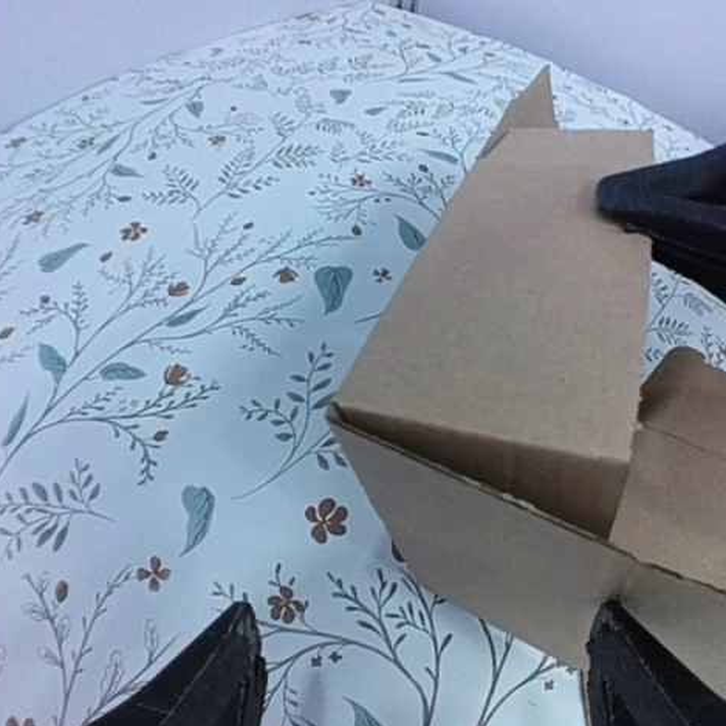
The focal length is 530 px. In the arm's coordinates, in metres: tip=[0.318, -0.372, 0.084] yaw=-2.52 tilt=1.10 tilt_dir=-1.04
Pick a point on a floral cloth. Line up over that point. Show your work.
Floral cloth: at (172, 259)
Where the gripper would land: (385, 670)
Offset right in the picture ≈ -0.122 m
Offset up in the picture ≈ 0.185 m
Picture right, in the arm's axes = (cos(yaw), sin(yaw)) = (cos(-2.52), sin(-2.52)) = (-0.813, -0.582)
Picture up, in the arm's axes = (-sin(yaw), cos(yaw)) = (0.582, -0.813)
Move = offset right × picture right + offset up × picture up = -0.122 × (-0.813, -0.582) + 0.185 × (0.582, -0.813) = (0.207, -0.079) m
Goal = tip + move = (0.318, -0.372) + (0.207, -0.079) = (0.525, -0.451) m
Length of the move = √(0.207² + (-0.079)²) = 0.222 m
Lined up to begin with (within 0.02 m)? 0.222 ≥ 0.02, so no
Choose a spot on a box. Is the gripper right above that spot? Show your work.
Box: at (537, 494)
Where the gripper would land: (385, 670)
Offset right in the picture ≈ 0.019 m
Offset up in the picture ≈ 0.025 m
Picture right, in the arm's axes = (cos(yaw), sin(yaw)) = (cos(-2.52), sin(-2.52)) = (-0.813, -0.582)
Picture up, in the arm's axes = (-sin(yaw), cos(yaw)) = (0.582, -0.813)
Move = offset right × picture right + offset up × picture up = 0.019 × (-0.813, -0.582) + 0.025 × (0.582, -0.813) = (-0.001, -0.031) m
Goal = tip + move = (0.318, -0.372) + (-0.001, -0.031) = (0.317, -0.403) m
Length of the move = √((-0.001)² + (-0.031)²) = 0.031 m
Lined up (within 0.02 m)? 0.031 ≥ 0.02, so no
